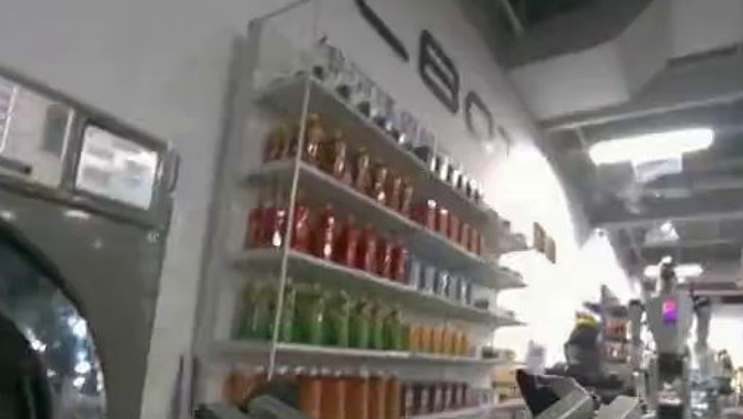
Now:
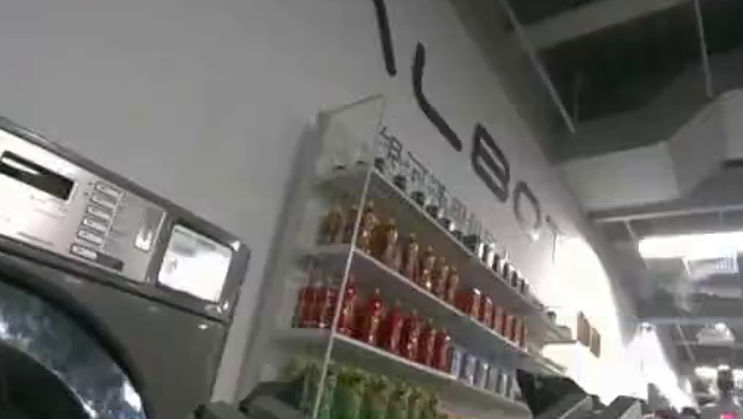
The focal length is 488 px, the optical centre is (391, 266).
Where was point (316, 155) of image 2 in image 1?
[252, 68]
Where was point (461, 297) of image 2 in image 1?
[416, 210]
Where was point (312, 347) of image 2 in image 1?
[267, 268]
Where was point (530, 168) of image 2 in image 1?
[480, 76]
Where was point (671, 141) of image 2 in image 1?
[618, 41]
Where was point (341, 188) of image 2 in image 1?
[281, 103]
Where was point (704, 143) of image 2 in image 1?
[651, 41]
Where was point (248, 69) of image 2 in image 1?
out of view
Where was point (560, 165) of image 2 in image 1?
[509, 72]
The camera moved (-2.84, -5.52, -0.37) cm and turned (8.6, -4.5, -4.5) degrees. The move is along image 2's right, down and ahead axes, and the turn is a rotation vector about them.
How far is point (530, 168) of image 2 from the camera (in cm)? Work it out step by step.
In image 1: (480, 76)
Lens distortion: small
Corrected for the turn = (480, 76) rotated by (-8.6, 4.5, 4.5) degrees = (527, 162)
Shift in y = 162 − 168 = -6 px, too small to triangulate
Estimated depth ≈ 432.2 cm
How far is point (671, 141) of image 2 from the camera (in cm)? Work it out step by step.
In image 1: (618, 41)
Lens distortion: small
Corrected for the turn = (618, 41) rotated by (-8.6, 4.5, 4.5) degrees = (667, 137)
Shift in x = 667 − 671 = -4 px, too small to triangulate
Estimated depth ≈ 420.2 cm
